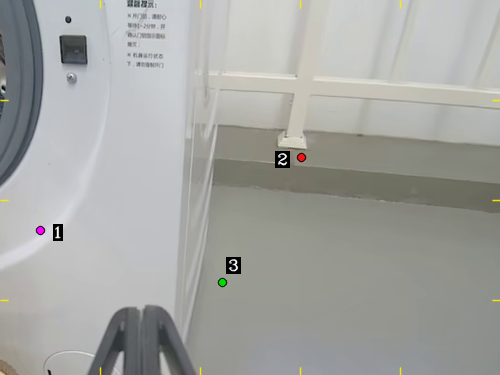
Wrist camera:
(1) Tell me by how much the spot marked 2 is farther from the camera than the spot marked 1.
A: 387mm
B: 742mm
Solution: B
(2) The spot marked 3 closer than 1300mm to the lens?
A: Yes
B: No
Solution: A
